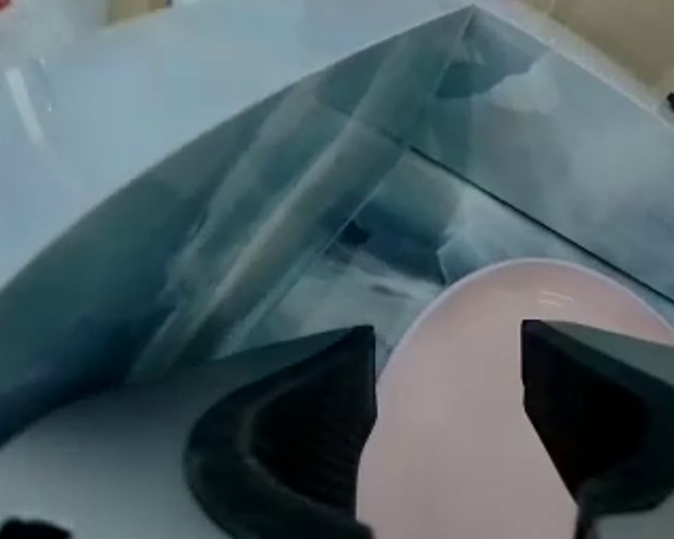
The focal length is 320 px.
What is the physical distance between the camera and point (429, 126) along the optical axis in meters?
0.215

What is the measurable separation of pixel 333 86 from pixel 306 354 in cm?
7.0

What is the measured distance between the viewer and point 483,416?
0.508 ft

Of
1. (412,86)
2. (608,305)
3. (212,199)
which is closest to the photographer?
(212,199)

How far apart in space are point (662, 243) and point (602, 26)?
209 millimetres

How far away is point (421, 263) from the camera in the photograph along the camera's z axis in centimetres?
19.5

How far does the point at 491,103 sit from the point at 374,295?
5.75 inches

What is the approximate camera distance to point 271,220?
0.105 metres

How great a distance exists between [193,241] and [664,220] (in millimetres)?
282

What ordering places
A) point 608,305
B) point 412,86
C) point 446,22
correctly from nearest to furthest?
point 446,22, point 412,86, point 608,305

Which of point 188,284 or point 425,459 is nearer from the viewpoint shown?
point 188,284

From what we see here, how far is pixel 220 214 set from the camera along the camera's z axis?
3.01 inches

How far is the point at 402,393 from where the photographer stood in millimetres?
142

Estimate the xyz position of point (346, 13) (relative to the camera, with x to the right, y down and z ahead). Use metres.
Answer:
(-0.002, -0.084, 0.087)

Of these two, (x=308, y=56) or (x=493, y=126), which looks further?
(x=493, y=126)

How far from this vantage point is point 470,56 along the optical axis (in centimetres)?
15.9

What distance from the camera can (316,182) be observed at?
0.116 m

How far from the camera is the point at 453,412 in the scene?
152 millimetres

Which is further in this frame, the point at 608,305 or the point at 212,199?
the point at 608,305

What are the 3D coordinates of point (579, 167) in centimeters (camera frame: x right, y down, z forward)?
(16.4, -6.4, 17.1)

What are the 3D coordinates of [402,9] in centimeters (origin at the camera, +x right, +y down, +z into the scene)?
(2.0, -10.3, 10.0)

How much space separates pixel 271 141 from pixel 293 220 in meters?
0.048

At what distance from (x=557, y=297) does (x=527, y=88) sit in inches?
5.50
